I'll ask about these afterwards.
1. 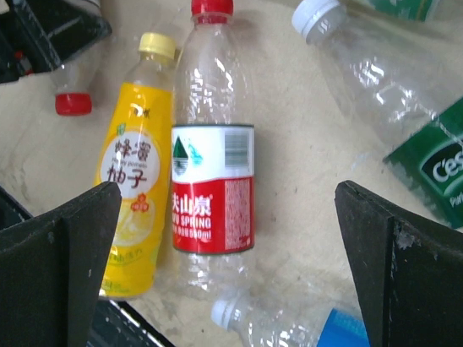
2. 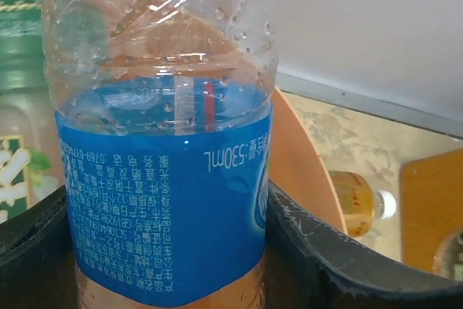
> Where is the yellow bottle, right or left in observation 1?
left
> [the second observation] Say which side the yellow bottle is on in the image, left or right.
right
